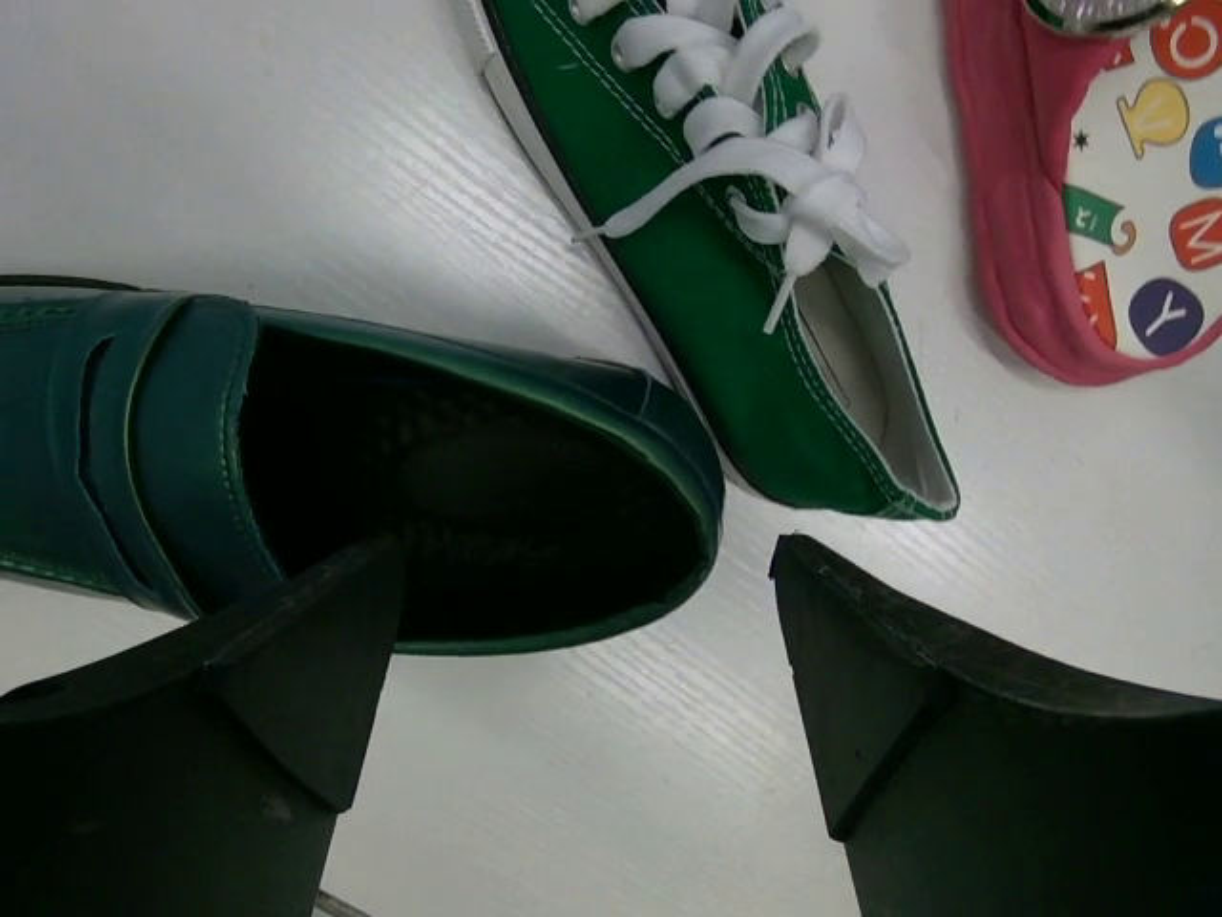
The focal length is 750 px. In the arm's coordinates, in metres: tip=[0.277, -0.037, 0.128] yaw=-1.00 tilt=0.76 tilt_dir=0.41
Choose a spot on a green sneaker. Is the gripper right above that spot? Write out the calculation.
Green sneaker: pixel (676, 132)
Going straight down, the gripper lands at: (561, 490)
Error right in the picture ≈ 0.033 m
Error up in the picture ≈ 0.099 m
Picture right, in the arm's axes = (cos(yaw), sin(yaw)) = (cos(-1.00), sin(-1.00)) = (0.540, -0.841)
Picture up, in the arm's axes = (-sin(yaw), cos(yaw)) = (0.841, 0.540)
Move = error right · picture right + error up · picture up = 0.033 · (0.540, -0.841) + 0.099 · (0.841, 0.540) = (0.101, 0.026) m
Target = tip + move = (0.277, -0.037) + (0.101, 0.026) = (0.378, -0.011) m
Distance to move = √(0.101² + 0.026²) = 0.104 m
Lined up (within 0.02 m)? 0.104 ≥ 0.02, so no
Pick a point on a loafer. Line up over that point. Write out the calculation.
Loafer: pixel (197, 444)
Going straight down, the gripper lands at: (561, 490)
Error right in the picture ≈ -0.082 m
Error up in the picture ≈ 0.020 m
Picture right, in the arm's axes = (cos(yaw), sin(yaw)) = (cos(-1.00), sin(-1.00)) = (0.540, -0.841)
Picture up, in the arm's axes = (-sin(yaw), cos(yaw)) = (0.841, 0.540)
Move = error right · picture right + error up · picture up = -0.082 · (0.540, -0.841) + 0.020 · (0.841, 0.540) = (-0.027, 0.080) m
Target = tip + move = (0.277, -0.037) + (-0.027, 0.080) = (0.250, 0.043) m
Distance to move = √((-0.027)² + 0.080²) = 0.084 m
Lined up before the move (within 0.02 m)? 0.084 ≥ 0.02, so no
